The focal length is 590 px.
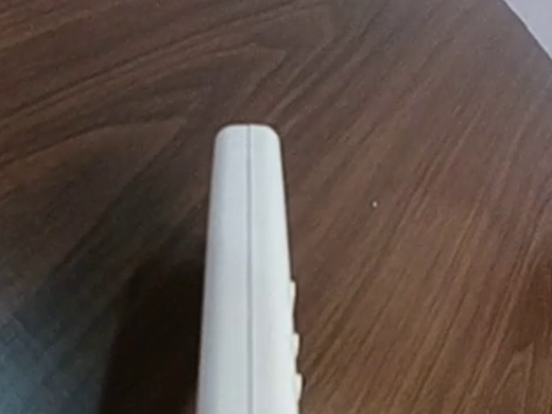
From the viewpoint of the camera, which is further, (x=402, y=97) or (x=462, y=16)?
(x=462, y=16)

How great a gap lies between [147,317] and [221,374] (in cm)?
7.5

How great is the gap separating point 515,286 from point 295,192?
0.474 feet

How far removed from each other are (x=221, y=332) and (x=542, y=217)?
12.30 inches

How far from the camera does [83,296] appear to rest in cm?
15.4

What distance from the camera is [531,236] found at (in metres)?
0.331

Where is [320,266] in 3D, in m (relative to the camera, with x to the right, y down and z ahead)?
(0.016, 0.021, 0.213)

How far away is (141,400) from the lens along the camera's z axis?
149 millimetres

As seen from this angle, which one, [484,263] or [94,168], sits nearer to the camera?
[94,168]

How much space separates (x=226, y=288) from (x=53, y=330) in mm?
63

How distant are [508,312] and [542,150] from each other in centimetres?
18.4

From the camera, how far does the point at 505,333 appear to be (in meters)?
0.267

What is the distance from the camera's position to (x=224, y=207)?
0.414 feet

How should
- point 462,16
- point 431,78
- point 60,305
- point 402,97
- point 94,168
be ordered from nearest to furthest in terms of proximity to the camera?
point 60,305
point 94,168
point 402,97
point 431,78
point 462,16

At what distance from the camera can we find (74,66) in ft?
0.630

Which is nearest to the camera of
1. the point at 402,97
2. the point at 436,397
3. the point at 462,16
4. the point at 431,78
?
the point at 436,397

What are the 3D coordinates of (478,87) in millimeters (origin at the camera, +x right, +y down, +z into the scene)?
(139, -85, 389)

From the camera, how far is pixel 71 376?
0.462ft

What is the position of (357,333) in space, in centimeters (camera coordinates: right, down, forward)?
(2.9, 4.5, 20.7)

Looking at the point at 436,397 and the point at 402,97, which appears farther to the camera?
the point at 402,97

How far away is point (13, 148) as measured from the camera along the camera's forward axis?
163mm

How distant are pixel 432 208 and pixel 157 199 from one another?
0.145m

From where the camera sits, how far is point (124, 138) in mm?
189
